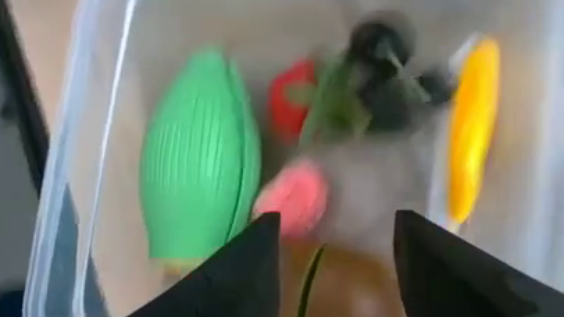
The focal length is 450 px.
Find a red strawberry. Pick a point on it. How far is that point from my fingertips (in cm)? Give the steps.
Where the fingertips would meet: pixel (344, 229), depth ~ 10.9 cm
Red strawberry: pixel (293, 86), depth ~ 19.5 cm
Ahead = object depth - fingertip depth = 19.5 - 10.9 = 8.6 cm
Right of the fingertips ~ -1.4 cm
Down from the fingertips ~ -4.7 cm
Total distance = sqrt(ahead**2 + right**2 + down**2) = sqrt(8.6**2 + (-1.4)**2 + (-4.7)**2) = 9.9 cm
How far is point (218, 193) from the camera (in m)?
0.167
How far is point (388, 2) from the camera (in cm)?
19.0
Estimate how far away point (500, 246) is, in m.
0.161
